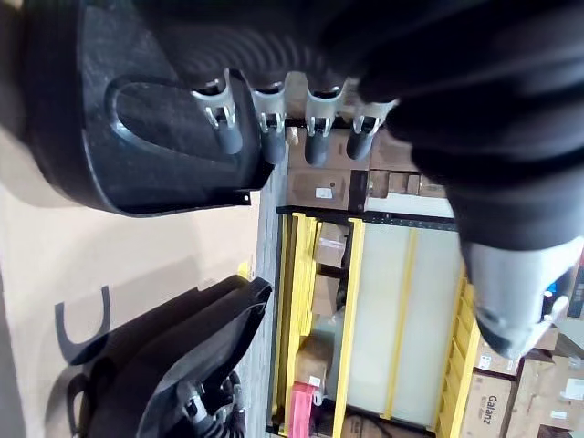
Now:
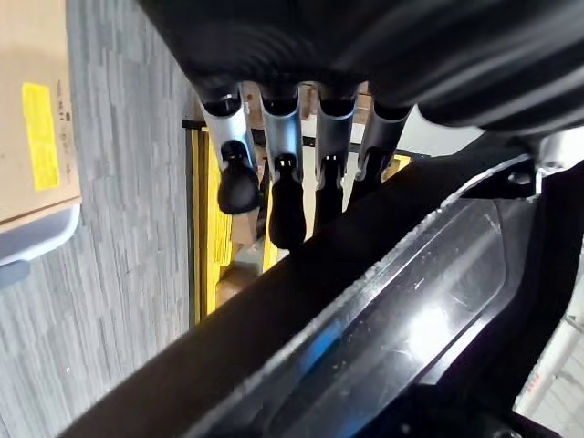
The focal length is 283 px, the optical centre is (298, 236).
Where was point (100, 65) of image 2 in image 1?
hidden
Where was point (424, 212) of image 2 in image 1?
moved
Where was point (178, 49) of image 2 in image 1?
on the gripper
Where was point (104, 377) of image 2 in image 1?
out of view
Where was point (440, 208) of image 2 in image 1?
moved
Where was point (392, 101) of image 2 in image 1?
on the gripper
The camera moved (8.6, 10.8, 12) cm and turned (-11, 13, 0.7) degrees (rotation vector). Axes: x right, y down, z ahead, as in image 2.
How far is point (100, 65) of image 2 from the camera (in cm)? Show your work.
In image 1: hidden, so can't triangulate
Depth by eye: about 91.4 cm
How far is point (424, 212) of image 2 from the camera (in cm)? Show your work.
In image 1: it moved, so can't triangulate
Depth by eye: about 7.0 cm
